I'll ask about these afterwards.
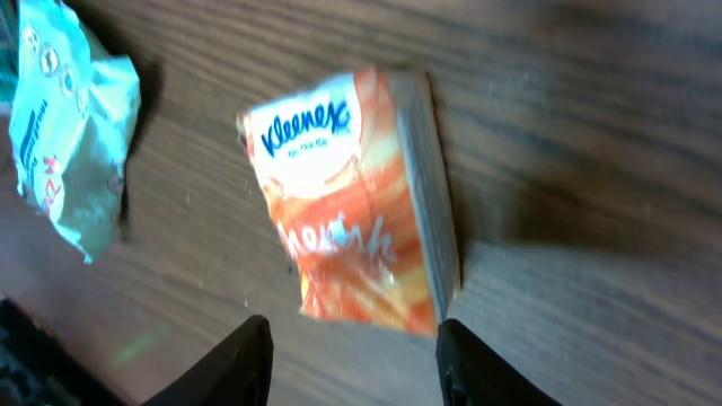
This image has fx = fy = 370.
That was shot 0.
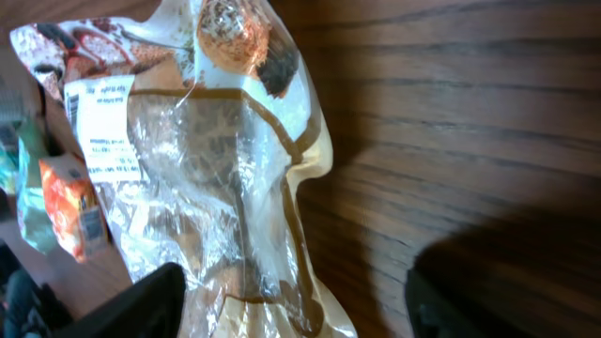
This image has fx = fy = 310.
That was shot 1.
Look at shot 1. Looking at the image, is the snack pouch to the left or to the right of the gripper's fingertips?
left

